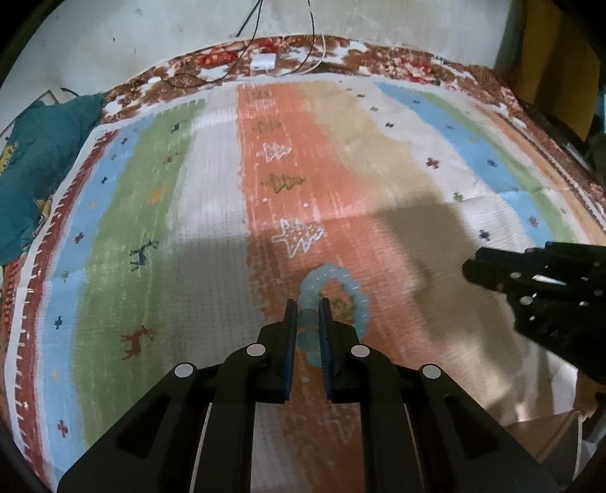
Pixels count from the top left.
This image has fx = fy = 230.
**Work out whether the white charger at (263, 61) or the striped rug at (212, 212) is the more distant one.**
The white charger

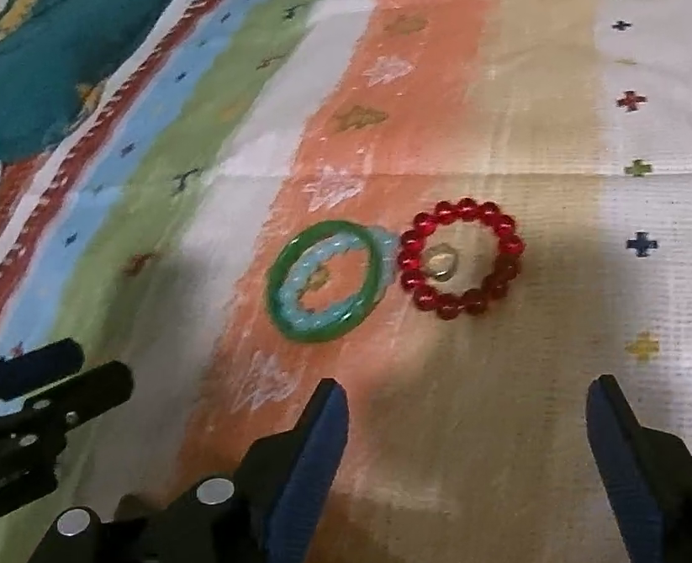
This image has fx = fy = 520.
**Work out whether point (494, 171) or point (417, 93) is the more distant one.**
Point (417, 93)

